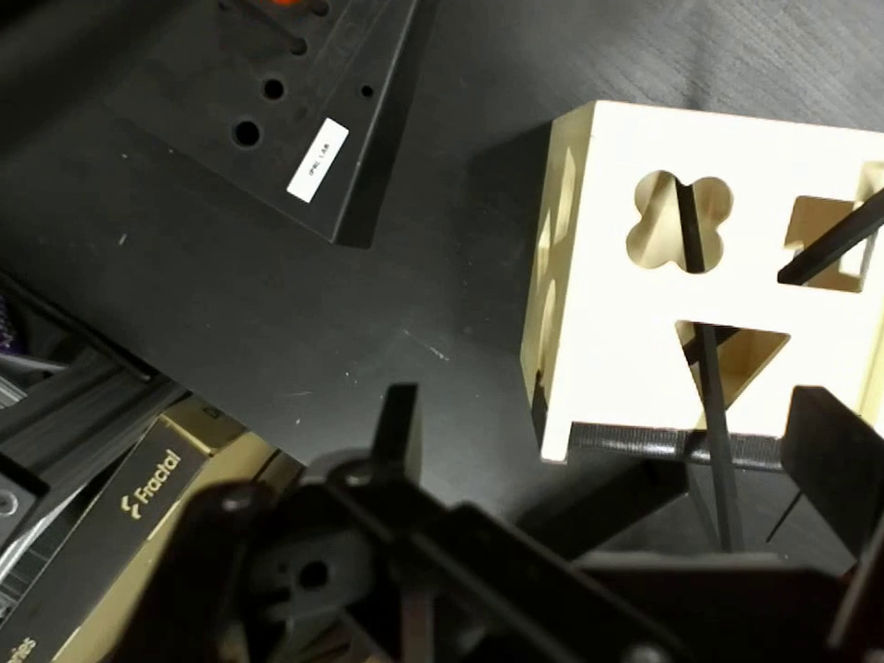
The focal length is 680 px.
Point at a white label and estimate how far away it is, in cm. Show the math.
Position in the image: (331, 136)
Edges: (297, 197), (338, 123)
Apparent span = sqrt((338 - 297)**2 + (197 - 123)**2) = 85 px
True span ~ 4.2 cm
Distance from the camera = focal length * true span / apparent span = 680 * 4.2 / 85 = 33.6 cm
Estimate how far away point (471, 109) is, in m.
0.370
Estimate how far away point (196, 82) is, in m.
0.330
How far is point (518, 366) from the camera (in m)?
0.409
